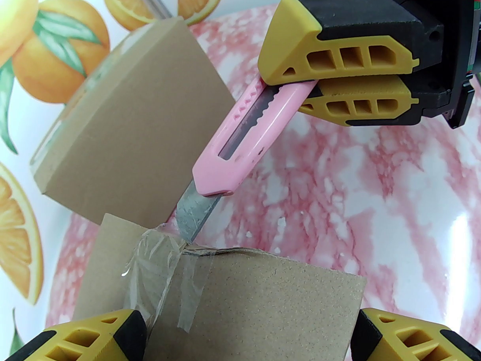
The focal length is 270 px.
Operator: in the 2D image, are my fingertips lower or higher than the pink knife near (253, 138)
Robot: lower
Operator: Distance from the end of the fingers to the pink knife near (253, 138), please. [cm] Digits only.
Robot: 6.9
